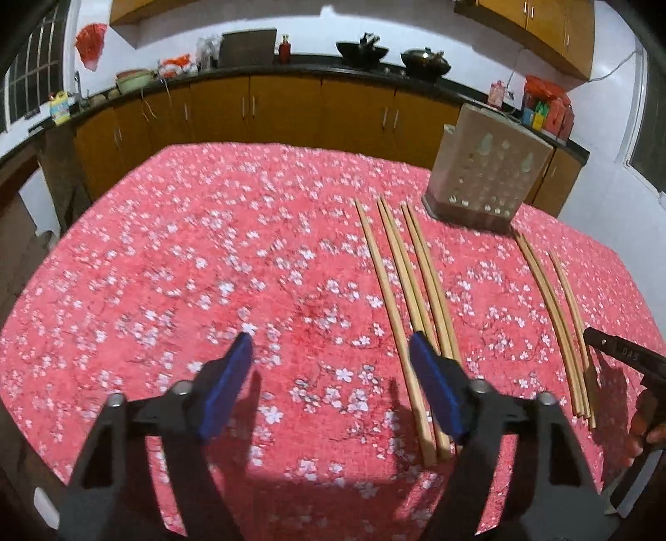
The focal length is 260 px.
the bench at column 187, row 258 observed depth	192 millimeters
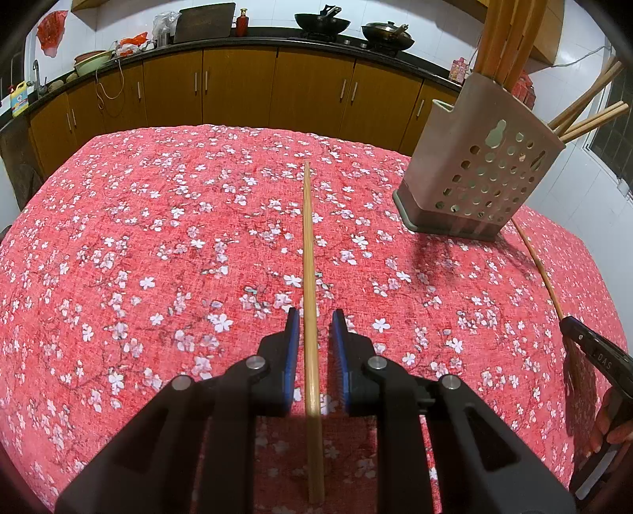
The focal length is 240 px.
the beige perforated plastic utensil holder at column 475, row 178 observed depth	152 millimeters
